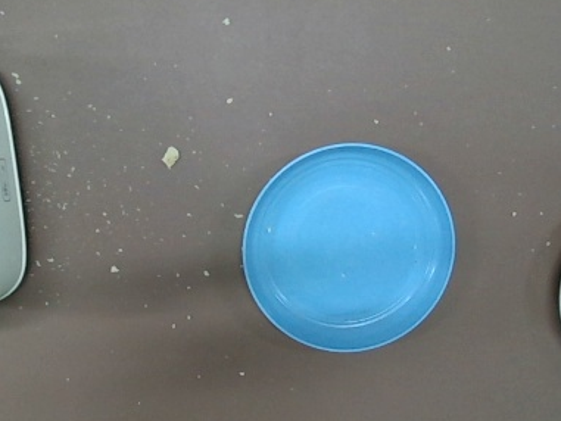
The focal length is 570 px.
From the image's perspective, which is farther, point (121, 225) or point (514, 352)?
point (514, 352)

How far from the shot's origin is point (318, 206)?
0.54 m

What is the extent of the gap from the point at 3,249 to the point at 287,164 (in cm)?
26.4

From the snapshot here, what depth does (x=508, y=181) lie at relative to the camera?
1.824 ft

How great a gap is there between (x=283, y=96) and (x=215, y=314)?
22.0 centimetres

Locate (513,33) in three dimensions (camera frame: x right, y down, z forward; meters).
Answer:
(0.213, -0.162, 0.537)

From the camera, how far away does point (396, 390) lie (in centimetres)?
58.0

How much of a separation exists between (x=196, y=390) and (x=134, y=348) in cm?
7.7

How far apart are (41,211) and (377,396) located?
15.03 inches

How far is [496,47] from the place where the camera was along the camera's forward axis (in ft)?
1.76

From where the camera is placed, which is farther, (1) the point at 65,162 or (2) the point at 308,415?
(2) the point at 308,415

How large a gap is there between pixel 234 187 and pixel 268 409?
0.759 feet

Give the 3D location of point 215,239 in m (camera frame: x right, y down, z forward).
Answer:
(-0.063, 0.028, 0.550)

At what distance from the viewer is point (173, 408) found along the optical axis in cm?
57.1

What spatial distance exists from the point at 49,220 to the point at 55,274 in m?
0.05

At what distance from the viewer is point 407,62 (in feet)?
1.76

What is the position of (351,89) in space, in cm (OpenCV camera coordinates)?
(6.5, -11.2, 53.7)

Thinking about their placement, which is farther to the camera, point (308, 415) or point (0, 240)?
point (308, 415)

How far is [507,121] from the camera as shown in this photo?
1.798 ft

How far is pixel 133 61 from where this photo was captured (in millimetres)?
523

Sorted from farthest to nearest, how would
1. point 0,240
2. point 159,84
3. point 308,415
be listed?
point 308,415, point 159,84, point 0,240

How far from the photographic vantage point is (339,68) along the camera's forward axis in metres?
0.53

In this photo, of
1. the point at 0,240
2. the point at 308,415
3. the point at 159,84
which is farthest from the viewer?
the point at 308,415
